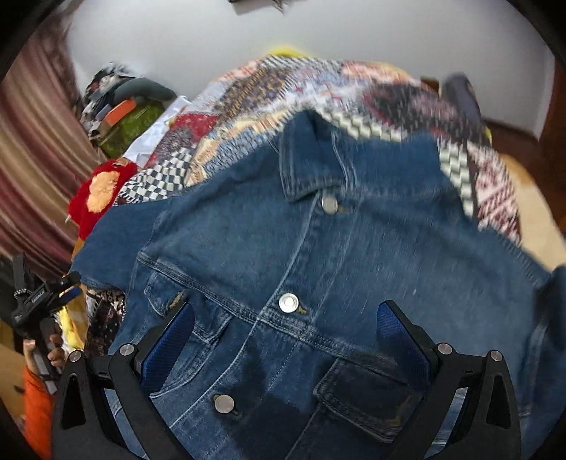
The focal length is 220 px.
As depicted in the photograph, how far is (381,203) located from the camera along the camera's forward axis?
19.0 cm

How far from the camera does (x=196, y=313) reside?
195 mm

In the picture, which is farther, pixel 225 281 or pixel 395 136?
pixel 395 136

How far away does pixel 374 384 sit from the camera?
12.0 cm

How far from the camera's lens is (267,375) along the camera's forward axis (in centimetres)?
14.4

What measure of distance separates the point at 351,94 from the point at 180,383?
0.460m

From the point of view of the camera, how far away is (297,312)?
17.0 cm

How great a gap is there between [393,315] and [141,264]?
304 mm

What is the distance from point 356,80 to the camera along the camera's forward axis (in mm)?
411

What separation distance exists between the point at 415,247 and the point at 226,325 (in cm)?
18.1

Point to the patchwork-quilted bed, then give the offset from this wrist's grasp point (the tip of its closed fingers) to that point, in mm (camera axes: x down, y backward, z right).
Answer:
(407, 96), offset (-314, -178, 236)

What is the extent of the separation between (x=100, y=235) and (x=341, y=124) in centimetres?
46.6

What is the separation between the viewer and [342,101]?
29.1 centimetres

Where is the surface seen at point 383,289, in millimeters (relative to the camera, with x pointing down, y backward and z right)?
(41, -160, 79)

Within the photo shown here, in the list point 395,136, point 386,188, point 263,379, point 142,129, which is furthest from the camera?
point 142,129

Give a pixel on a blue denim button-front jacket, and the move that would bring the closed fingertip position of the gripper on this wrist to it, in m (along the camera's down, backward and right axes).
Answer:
(318, 255), offset (-0.022, -0.063, 0.028)

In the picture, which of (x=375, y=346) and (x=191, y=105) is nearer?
(x=375, y=346)

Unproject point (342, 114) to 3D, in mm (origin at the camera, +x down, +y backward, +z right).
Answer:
(-182, -275, 84)

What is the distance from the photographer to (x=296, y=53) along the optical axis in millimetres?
962
